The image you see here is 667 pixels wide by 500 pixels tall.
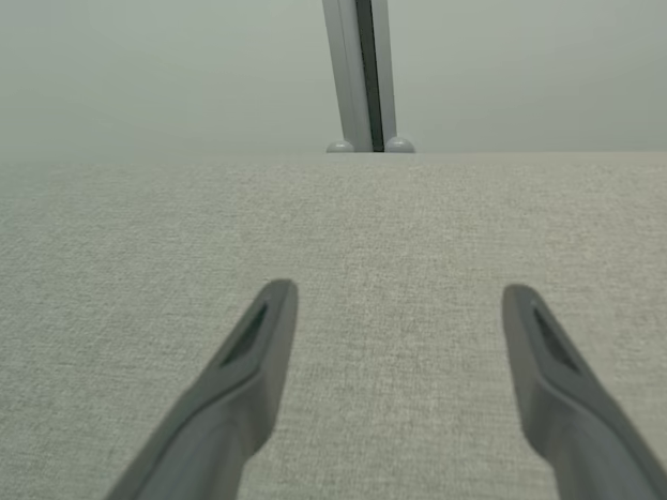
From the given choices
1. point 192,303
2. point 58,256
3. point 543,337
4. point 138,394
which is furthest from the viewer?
point 58,256

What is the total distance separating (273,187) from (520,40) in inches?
15.33

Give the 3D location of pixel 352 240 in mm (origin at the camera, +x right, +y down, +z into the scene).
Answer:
(10, -5, 278)

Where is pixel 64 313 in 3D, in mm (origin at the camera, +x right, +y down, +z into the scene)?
(-125, 30, 263)

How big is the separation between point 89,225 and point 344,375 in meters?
0.21

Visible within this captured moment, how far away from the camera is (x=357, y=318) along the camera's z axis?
0.23 metres

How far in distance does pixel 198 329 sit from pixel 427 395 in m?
0.11

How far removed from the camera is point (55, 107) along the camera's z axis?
0.76 m

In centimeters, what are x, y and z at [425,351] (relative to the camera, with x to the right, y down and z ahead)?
(3.6, 4.0, 20.3)

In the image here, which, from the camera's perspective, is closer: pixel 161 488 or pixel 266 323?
pixel 161 488

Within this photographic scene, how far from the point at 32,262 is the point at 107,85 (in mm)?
480

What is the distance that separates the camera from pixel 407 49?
0.62 metres

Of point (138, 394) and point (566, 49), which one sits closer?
point (138, 394)

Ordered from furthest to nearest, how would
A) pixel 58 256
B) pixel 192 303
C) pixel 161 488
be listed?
pixel 58 256 → pixel 192 303 → pixel 161 488

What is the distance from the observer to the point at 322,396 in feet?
0.64

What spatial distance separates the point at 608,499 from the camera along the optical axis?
0.06 meters

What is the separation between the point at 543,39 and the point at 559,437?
596 millimetres

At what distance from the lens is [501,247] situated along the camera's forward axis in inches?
9.99

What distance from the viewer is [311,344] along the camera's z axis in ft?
0.71

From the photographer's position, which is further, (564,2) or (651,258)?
(564,2)

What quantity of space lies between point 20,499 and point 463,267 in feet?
0.62

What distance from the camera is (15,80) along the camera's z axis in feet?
2.46

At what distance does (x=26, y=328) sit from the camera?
10.17 inches
